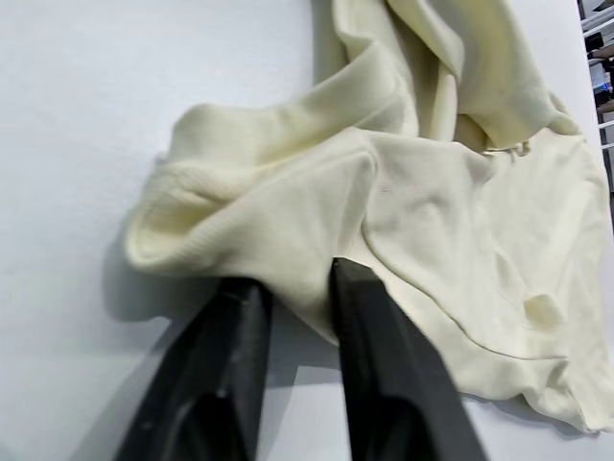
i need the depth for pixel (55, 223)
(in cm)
In camera coordinates, pixel (55, 223) has a depth of 6.7 cm.

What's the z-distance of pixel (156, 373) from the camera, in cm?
From where the picture was taken, pixel (156, 373) is about 5.7 cm away.

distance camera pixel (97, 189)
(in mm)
In camera coordinates, pixel (97, 189) has a depth of 71 mm.

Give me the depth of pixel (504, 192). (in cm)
Relative to the camera, pixel (504, 192) sits at a depth of 19.5 cm.

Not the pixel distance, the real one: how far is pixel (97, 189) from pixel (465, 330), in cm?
The estimated distance from pixel (465, 330) to pixel (97, 189) is 15.3 cm.

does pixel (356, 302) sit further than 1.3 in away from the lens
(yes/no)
Yes.

